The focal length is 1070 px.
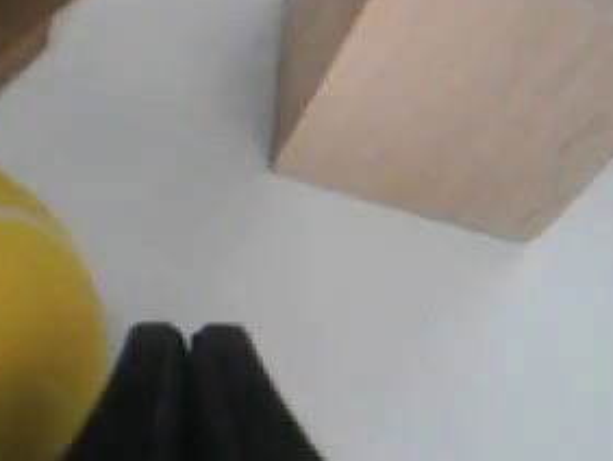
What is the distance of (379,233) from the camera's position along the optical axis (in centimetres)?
22.6

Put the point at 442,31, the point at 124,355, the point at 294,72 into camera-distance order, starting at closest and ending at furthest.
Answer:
1. the point at 124,355
2. the point at 442,31
3. the point at 294,72

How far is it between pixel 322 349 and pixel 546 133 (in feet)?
0.195

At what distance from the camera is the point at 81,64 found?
22.3 centimetres

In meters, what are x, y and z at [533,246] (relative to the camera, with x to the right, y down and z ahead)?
(0.048, 0.003, 0.241)

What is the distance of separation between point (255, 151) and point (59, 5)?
54 mm

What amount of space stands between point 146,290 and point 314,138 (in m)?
0.046

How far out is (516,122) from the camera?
8.24 inches

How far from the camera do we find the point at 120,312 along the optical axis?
19.1 cm

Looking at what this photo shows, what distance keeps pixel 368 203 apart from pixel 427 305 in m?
0.025

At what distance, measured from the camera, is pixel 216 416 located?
3.75 inches

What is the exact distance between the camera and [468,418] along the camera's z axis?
0.682 ft

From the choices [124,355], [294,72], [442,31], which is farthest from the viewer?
[294,72]

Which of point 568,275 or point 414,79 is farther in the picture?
point 568,275

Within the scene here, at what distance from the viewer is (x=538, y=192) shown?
0.226 meters

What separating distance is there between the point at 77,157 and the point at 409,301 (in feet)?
0.235

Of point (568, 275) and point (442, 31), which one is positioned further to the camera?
point (568, 275)

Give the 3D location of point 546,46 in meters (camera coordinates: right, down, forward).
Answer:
(0.042, -0.033, 0.194)

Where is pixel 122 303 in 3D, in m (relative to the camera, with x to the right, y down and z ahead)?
(-0.033, 0.013, 0.192)

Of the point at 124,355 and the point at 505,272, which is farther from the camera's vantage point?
the point at 505,272

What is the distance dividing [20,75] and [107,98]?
0.062 ft

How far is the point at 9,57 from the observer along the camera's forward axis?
0.212 metres

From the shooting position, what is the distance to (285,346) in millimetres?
201
